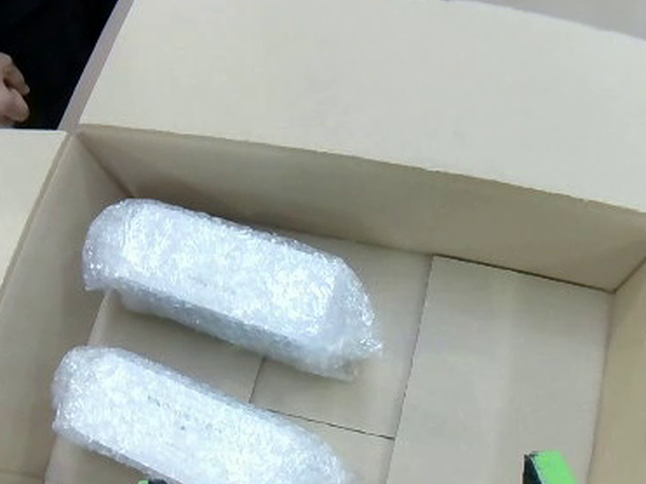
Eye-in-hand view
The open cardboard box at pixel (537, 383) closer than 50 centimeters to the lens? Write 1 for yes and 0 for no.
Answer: 1
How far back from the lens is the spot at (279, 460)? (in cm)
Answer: 29.2 centimeters
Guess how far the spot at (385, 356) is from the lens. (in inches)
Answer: 15.3 inches
